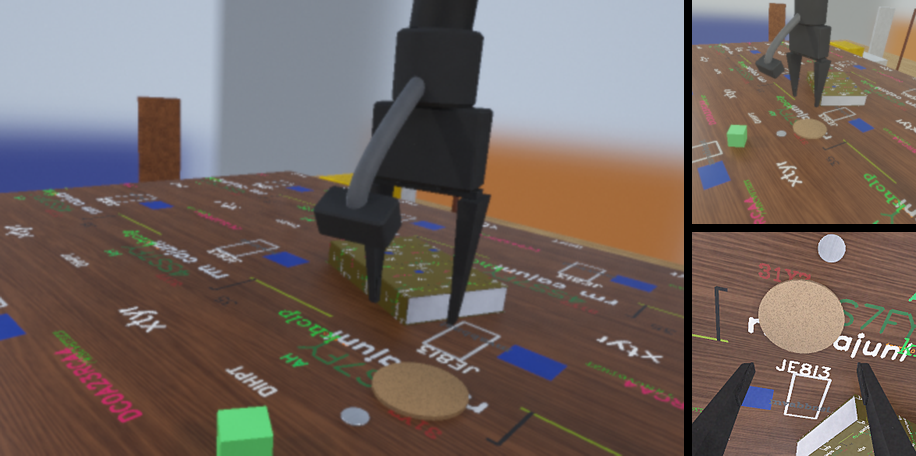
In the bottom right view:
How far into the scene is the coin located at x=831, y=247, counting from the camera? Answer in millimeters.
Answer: 146mm
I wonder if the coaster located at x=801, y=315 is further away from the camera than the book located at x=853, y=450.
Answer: nope
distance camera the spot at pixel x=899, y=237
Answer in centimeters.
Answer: 13.5cm
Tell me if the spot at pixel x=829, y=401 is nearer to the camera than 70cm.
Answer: yep
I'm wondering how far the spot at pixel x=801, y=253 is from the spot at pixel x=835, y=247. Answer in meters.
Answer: 0.030m
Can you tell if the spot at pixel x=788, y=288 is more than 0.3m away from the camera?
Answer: nope
